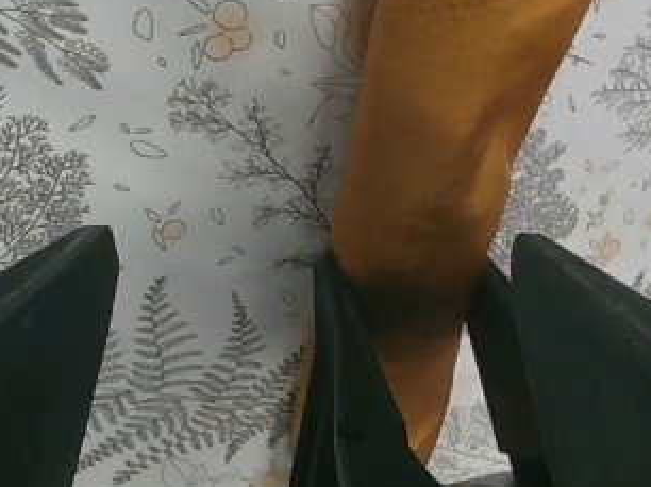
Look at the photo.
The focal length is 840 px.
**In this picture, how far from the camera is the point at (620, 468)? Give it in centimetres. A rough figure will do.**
10 cm.

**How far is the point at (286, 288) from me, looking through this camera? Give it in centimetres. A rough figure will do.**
29 cm.

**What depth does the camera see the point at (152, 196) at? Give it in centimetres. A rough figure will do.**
24 cm.

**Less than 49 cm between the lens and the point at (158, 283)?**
Yes.

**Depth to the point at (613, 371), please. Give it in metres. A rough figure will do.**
0.10 m.

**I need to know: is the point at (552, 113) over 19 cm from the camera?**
Yes.

